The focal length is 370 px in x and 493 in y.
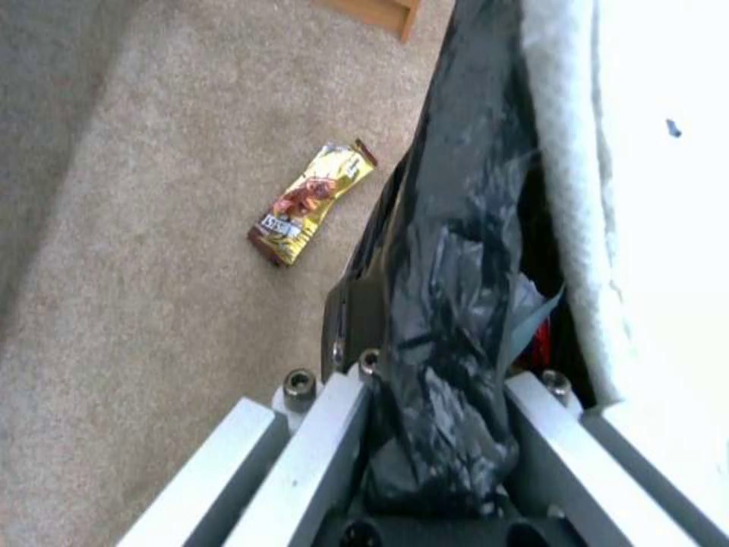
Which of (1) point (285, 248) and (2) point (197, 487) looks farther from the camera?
(1) point (285, 248)

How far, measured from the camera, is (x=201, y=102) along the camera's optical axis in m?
0.563

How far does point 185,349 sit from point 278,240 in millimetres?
158

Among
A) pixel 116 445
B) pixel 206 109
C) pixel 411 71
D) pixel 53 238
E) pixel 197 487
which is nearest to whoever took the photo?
pixel 197 487

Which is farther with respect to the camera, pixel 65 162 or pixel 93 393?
pixel 65 162

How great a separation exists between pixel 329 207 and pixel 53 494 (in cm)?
40.4

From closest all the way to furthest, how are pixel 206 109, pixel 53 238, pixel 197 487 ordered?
pixel 197 487 → pixel 53 238 → pixel 206 109

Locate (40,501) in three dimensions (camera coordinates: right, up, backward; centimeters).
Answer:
(-33.3, -17.7, -38.0)

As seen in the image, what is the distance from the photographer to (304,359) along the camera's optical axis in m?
0.496

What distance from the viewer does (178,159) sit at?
0.527m

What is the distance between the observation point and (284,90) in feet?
2.005

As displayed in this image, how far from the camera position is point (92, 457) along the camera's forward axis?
402 millimetres

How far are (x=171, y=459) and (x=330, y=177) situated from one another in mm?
347

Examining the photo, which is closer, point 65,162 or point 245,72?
point 65,162

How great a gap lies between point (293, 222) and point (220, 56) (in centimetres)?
25.3

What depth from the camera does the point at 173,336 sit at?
1.509 feet

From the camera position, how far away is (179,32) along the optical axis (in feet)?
1.927

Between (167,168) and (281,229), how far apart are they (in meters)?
0.173

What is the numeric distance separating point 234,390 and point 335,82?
0.417 meters

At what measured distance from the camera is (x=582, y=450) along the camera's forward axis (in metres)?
0.073

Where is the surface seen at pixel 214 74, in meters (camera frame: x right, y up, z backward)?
(-0.235, 0.234, -0.583)

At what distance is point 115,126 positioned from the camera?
0.515 metres

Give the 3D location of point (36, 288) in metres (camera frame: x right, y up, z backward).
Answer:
(-0.387, -0.014, -0.434)
